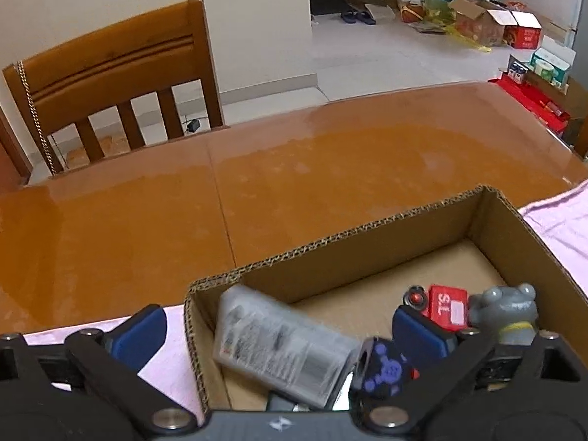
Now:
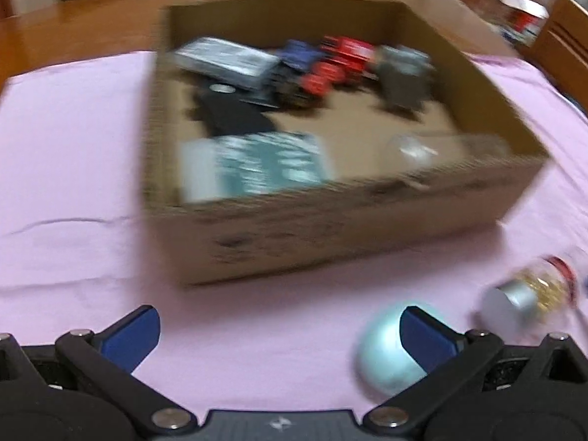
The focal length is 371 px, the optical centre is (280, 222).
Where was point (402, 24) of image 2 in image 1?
[483, 217]
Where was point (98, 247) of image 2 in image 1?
out of view
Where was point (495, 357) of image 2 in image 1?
on the gripper
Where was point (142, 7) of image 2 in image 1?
[142, 200]
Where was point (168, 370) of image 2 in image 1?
out of view
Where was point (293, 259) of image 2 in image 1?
out of view
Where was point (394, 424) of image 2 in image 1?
on the gripper
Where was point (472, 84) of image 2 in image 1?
[586, 331]
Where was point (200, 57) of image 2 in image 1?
[256, 366]
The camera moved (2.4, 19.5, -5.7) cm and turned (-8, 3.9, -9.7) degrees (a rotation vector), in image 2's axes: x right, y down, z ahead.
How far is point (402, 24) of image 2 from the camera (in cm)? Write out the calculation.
In image 1: (483, 217)
Lens distortion: too large to triangulate
Depth by eye ~ 33.5 cm
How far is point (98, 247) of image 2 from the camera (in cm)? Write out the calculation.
In image 1: out of view, so can't triangulate
Depth by eye ~ 22.1 cm
